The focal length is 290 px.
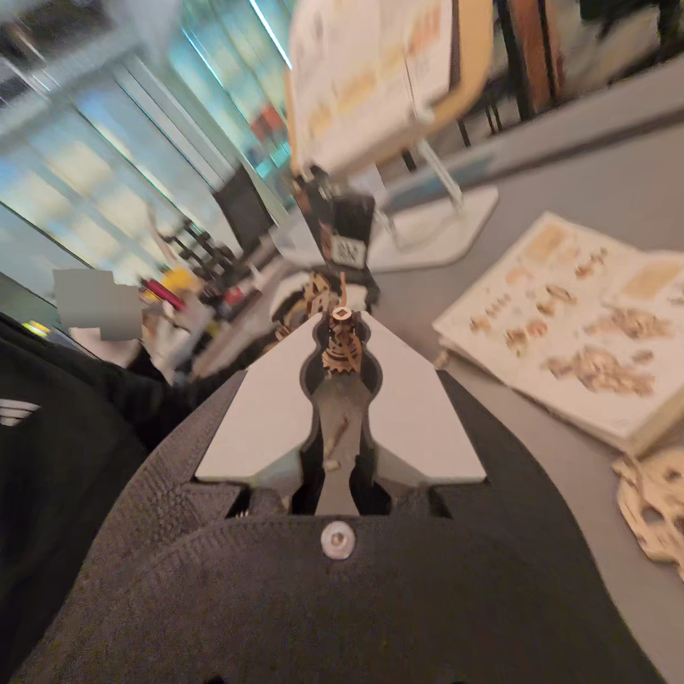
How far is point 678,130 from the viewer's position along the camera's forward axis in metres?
0.314

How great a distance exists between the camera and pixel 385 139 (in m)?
0.356

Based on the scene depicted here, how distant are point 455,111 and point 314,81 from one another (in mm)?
270

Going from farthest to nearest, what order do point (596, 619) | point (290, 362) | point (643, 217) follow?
point (643, 217)
point (290, 362)
point (596, 619)

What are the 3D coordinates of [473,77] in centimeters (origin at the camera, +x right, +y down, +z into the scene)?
(13.3, -26.9, 29.2)

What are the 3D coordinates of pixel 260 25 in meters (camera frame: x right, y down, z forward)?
(-1.281, -4.966, 4.497)

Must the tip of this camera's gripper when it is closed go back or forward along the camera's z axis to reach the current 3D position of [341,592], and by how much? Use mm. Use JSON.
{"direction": "back", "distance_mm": 109}

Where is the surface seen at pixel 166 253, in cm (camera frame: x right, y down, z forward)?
(-137.2, -69.6, 224.9)

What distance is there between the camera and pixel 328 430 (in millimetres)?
344

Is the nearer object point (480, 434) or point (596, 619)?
point (596, 619)

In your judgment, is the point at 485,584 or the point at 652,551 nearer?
the point at 485,584

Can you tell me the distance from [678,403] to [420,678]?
0.784ft

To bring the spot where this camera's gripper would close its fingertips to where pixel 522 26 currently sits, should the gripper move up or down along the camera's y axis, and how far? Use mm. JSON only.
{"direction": "up", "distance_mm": 1964}

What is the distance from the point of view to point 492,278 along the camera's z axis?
0.292 meters

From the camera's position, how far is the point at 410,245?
19.46 inches

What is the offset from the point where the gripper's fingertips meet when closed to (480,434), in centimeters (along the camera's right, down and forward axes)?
(3.5, 3.9, -7.9)

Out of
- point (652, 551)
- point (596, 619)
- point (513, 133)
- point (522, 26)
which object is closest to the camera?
point (596, 619)

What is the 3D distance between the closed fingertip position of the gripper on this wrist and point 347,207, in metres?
0.196

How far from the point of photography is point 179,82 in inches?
163.34

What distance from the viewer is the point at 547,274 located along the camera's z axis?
0.891 feet

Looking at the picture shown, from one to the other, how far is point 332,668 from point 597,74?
3026 mm

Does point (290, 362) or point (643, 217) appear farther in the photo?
point (643, 217)

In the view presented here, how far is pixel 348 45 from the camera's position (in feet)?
1.285

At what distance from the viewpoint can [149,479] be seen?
6.2cm

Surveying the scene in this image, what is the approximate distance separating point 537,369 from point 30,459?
422mm

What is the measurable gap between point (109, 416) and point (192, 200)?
558.3cm

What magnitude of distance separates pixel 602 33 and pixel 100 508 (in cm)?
228.6
